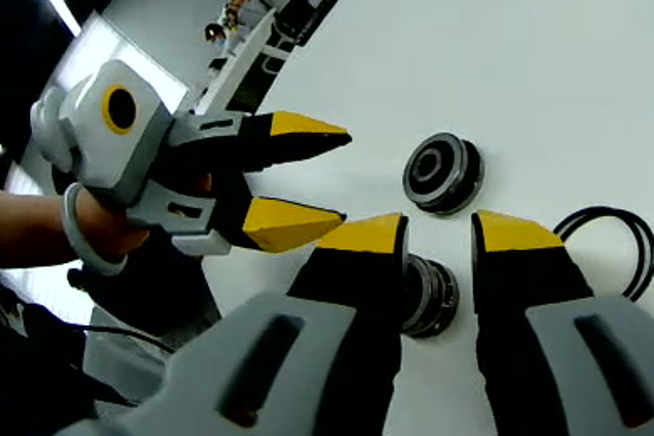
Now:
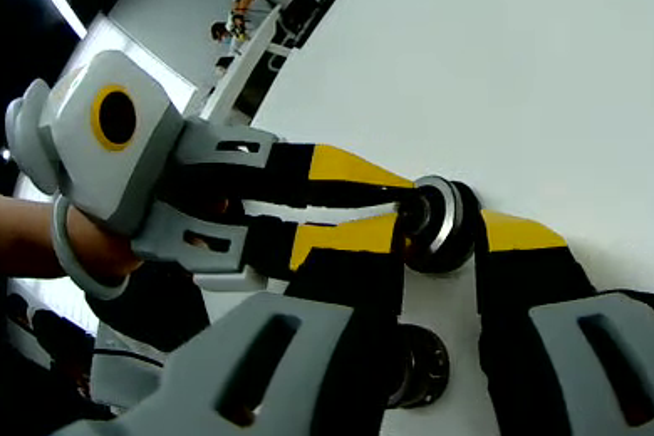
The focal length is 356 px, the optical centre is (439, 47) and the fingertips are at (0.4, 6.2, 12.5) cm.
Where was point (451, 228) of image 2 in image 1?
[456, 177]
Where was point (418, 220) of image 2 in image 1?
[426, 169]
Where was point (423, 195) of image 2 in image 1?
[434, 147]
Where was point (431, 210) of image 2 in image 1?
[441, 160]
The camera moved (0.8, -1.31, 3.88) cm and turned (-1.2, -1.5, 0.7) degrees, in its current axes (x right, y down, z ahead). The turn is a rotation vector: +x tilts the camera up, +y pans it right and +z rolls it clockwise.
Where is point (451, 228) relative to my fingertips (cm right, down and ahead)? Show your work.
Same point in image 1: (456, 177)
Lens distortion: too large to triangulate
Depth ≈ 12.3 cm
Right of the camera ≈ 0.4 cm
Down from the camera ≈ 6.9 cm
From the fingertips = (right, down, depth) - fingertips = (0.4, 6.9, 12.3) - (0.4, 6.2, 12.5) = (0.0, 0.7, -0.2) cm
If I closed now, would that point be between the fingertips? yes
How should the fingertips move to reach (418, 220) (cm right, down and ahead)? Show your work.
Same point in image 1: (426, 169)
Lens distortion: too large to triangulate
Depth ≈ 13.2 cm
Right of the camera ≈ -0.9 cm
Down from the camera ≈ 7.0 cm
From the fingertips = (right, down, depth) - fingertips = (-0.9, 7.0, 13.2) - (0.4, 6.2, 12.5) = (-1.3, 0.8, 0.7) cm
If I closed now, would that point be between the fingertips? maybe
